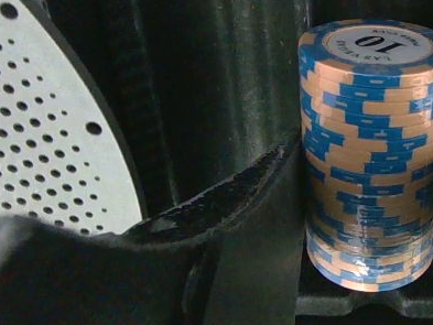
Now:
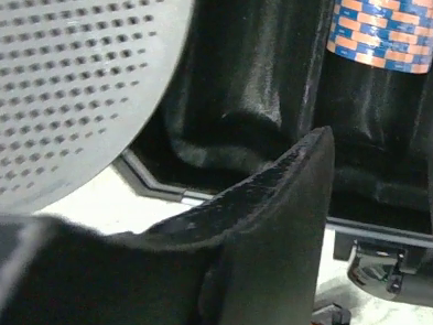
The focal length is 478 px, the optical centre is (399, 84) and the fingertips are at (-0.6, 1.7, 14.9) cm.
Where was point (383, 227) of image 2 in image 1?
out of view
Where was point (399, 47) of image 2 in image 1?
[391, 192]
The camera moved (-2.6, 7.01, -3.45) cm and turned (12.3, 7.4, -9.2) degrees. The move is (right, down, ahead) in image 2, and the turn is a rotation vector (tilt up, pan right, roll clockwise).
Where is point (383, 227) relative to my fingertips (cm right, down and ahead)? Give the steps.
In image 1: out of view, so can't triangulate
Depth ~ 17.4 cm
Right of the camera = (x - centre x) * depth / focal length = (383 - 399) * 17.4 / 478 = -0.6 cm
Down from the camera = (y - centre y) * depth / focal length = (227 - 84) * 17.4 / 478 = 5.2 cm
Offset = (right, down, depth) - fingertips = (-0.6, 5.2, 17.4) - (-0.6, 1.7, 14.9) = (0.0, 3.5, 2.5) cm
Between the fingers? no
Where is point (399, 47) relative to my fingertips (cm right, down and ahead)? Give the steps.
In image 1: (391, 192)
Lens distortion: small
With the camera's turn undone = (391, 192) rotated by (-12.3, -7.4, 9.2) degrees = (298, 301)
Shift in y = 301 - 47 = 254 px
Pixels from centre = 301 - 84 = 217 px
Depth = (focal length * move down - pixels from centre * move ahead) / shift = (478 * 7.01 - 217 * (-3.45)) / 254 = (3350.78 - (-748.65)) / 254 = 4099.43 / 254 = 16.1 cm
Right of the camera = (x - centre x) * depth / focal length = (399 - 399) * 16.1 / 478 = 0.0 cm
Down from the camera = (y - centre y) * depth / focal length = (47 - 84) * 16.1 / 478 = -1.2 cm
Offset = (right, down, depth) - fingertips = (0.0, -1.2, 16.1) - (-0.6, 1.7, 14.9) = (0.6, -2.9, 1.2) cm
Between the fingers? no
